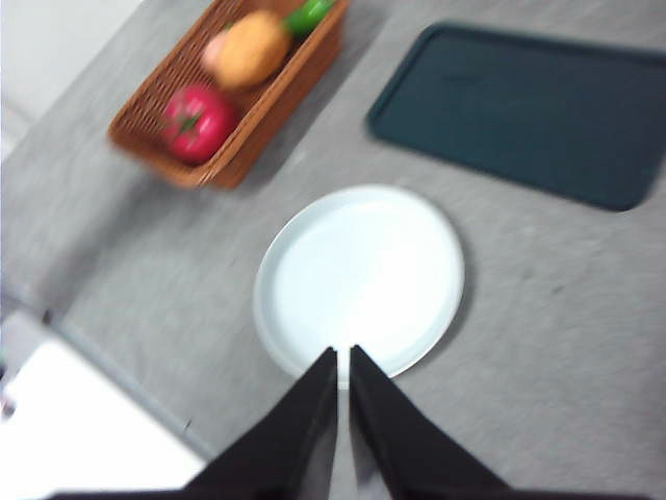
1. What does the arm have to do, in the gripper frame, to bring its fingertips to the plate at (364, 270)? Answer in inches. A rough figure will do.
The TCP reaches the plate at (364, 270) after a tool-frame translation of 1 inch right, 4 inches down and 11 inches forward.
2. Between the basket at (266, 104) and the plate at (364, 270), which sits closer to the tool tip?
Between the basket at (266, 104) and the plate at (364, 270), my fingertips are closest to the plate.
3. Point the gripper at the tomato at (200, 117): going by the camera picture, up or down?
For the jaws to point directly at the tomato at (200, 117), the camera frame direction is up.
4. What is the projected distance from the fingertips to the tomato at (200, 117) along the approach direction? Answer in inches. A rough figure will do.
Looking down the gripper's axis, the fingertips are behind the tomato at (200, 117) by 16 inches.
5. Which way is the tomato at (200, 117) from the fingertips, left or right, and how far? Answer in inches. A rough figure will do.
The lateral shift required before the jaws line up with the tomato at (200, 117) is 6 inches left.
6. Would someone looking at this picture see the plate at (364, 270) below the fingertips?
No.
